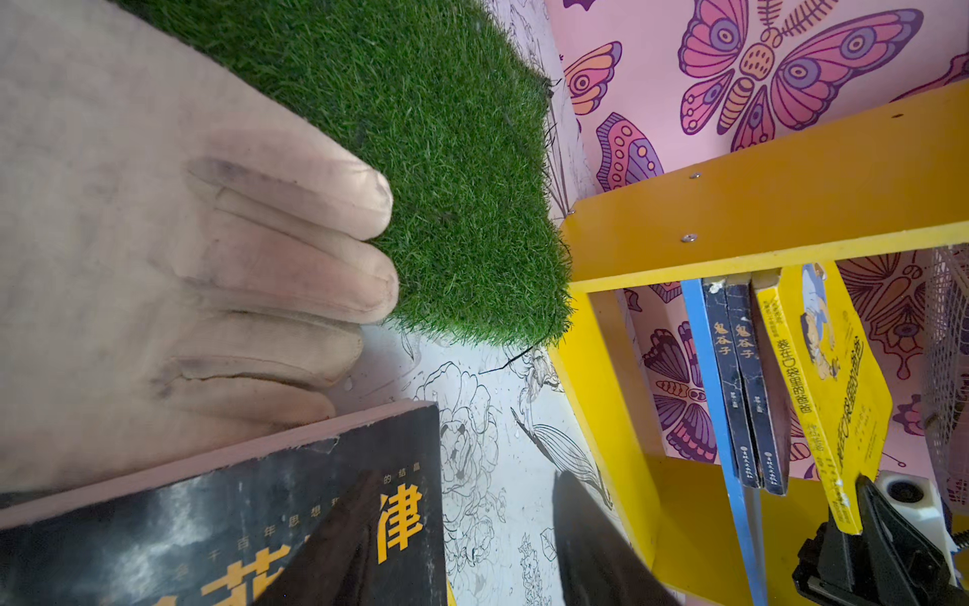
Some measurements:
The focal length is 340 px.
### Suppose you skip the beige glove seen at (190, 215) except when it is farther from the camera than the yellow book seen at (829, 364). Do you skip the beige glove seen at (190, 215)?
Yes

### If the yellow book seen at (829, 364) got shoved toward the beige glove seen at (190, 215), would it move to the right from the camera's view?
No

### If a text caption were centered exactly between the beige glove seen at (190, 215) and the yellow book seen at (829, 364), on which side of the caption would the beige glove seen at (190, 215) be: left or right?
Left

